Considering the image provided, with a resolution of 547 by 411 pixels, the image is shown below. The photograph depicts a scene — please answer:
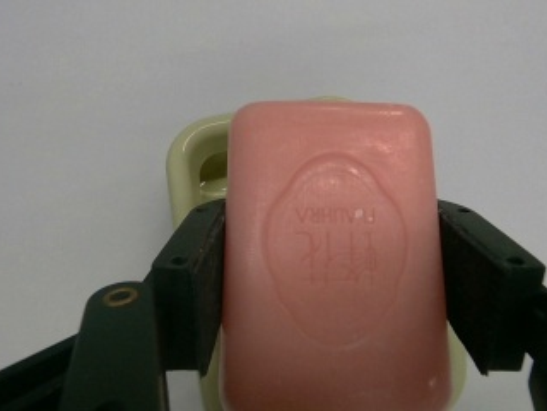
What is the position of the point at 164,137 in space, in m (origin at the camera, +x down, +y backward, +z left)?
(-0.032, -0.178, 0.051)

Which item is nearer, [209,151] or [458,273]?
[458,273]

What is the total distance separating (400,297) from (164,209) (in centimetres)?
11.6

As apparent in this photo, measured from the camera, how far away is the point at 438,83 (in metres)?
0.19

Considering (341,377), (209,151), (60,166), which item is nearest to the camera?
(341,377)

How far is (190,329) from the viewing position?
70mm

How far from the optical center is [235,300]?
0.08 meters

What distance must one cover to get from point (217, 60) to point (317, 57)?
0.05m

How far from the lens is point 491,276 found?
0.226 feet

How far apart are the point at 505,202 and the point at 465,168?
23mm

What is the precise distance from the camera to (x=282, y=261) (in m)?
0.08

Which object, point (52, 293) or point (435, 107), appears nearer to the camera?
point (52, 293)

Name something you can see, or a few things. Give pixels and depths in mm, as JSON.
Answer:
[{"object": "pale green plastic soap dish", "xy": [194, 161], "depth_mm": 144}]

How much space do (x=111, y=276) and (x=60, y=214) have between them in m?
0.04

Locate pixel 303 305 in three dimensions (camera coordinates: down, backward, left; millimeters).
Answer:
(21, -78, -6)

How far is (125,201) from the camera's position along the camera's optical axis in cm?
16.6

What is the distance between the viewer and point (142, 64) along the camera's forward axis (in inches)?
7.61

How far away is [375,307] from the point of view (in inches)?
3.04
